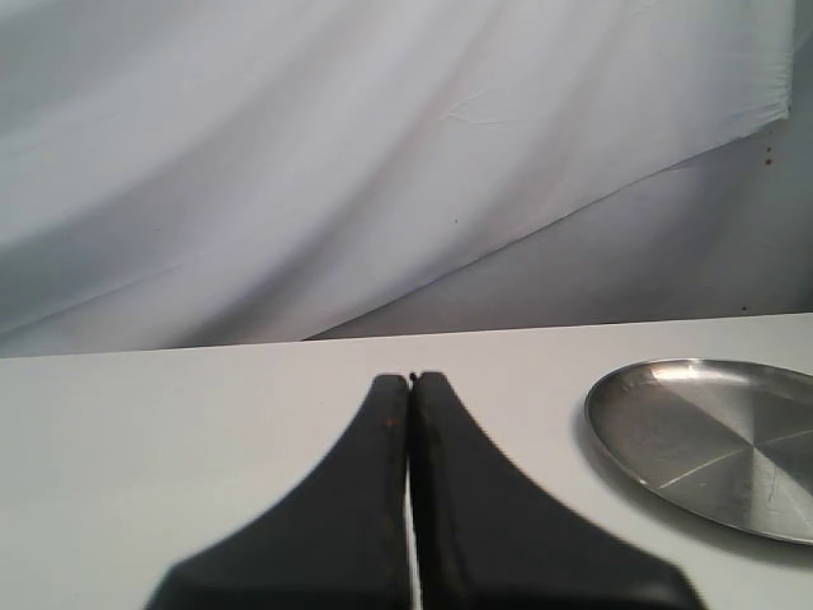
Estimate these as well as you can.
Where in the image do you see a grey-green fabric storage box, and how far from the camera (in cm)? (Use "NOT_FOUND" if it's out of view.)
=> NOT_FOUND
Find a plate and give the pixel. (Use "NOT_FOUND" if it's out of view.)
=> 712,439
